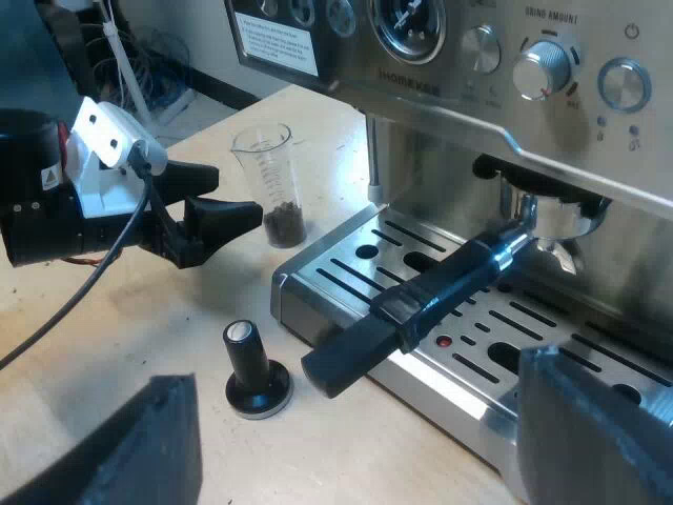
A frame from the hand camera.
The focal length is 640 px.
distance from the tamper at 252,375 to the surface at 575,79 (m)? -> 0.312 m
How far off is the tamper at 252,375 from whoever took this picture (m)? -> 0.467 m
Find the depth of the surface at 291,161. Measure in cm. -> 58.6 cm
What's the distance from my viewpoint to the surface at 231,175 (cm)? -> 74.8 cm
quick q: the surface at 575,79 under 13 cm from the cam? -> no
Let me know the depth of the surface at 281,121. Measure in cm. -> 83.2 cm
